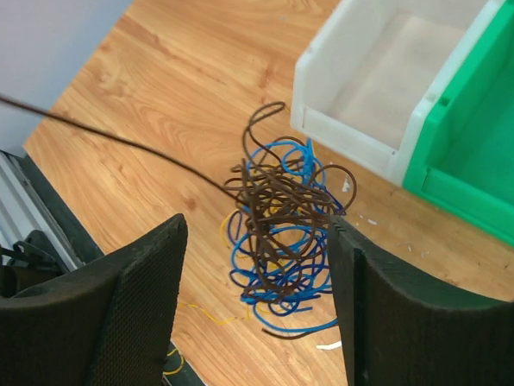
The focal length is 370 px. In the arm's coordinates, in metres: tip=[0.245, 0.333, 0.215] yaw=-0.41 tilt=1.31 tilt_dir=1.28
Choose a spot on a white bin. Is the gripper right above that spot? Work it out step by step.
White bin: at (393, 42)
Going straight down, the gripper lands at: (356, 286)
Offset right in the picture: about 0.062 m
Offset up in the picture: about 0.236 m
Picture right, in the arm's axes = (cos(yaw), sin(yaw)) = (cos(-0.41), sin(-0.41)) = (0.917, -0.399)
Picture up, in the arm's axes = (-sin(yaw), cos(yaw)) = (0.399, 0.917)
Move = offset right * picture right + offset up * picture up = 0.062 * (0.917, -0.399) + 0.236 * (0.399, 0.917) = (0.151, 0.192) m
New position = tip + move = (0.245, 0.333) + (0.151, 0.192) = (0.396, 0.525) m
Length of the move = sqrt(0.151^2 + 0.192^2) = 0.244 m
Lined up (within 0.02 m)? 0.244 >= 0.02, so no
